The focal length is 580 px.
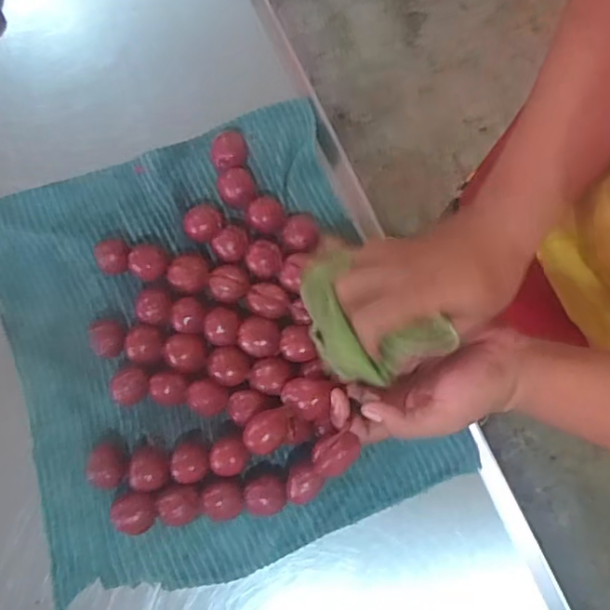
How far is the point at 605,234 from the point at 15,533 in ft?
1.913

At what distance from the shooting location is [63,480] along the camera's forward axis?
504mm

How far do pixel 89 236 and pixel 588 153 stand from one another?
16.67 inches

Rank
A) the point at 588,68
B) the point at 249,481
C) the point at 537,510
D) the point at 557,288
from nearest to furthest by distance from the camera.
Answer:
the point at 588,68
the point at 249,481
the point at 557,288
the point at 537,510

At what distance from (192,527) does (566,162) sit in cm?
41.9

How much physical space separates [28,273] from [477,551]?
550 millimetres

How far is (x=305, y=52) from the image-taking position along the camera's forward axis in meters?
1.404

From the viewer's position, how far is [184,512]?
482mm

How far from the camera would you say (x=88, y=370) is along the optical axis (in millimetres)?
527

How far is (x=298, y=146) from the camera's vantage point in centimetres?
55.4

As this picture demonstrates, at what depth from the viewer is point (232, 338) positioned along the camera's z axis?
1.652 feet

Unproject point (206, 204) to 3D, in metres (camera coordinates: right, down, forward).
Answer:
(-0.094, -0.097, 0.552)

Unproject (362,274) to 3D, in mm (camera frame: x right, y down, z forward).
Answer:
(44, -23, 443)

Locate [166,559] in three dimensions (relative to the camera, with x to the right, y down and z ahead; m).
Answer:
(-0.119, 0.219, 0.497)

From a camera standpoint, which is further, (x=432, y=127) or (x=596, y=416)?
(x=432, y=127)

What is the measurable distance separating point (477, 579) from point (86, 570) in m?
0.404

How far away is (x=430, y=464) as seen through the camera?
0.516 m

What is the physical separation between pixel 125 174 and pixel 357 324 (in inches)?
10.83

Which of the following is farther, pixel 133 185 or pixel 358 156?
pixel 358 156

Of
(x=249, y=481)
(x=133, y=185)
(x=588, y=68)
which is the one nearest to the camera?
(x=588, y=68)

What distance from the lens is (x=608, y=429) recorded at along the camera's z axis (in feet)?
1.363

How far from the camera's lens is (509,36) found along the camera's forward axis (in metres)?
1.433

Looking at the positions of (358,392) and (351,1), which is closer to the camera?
(358,392)
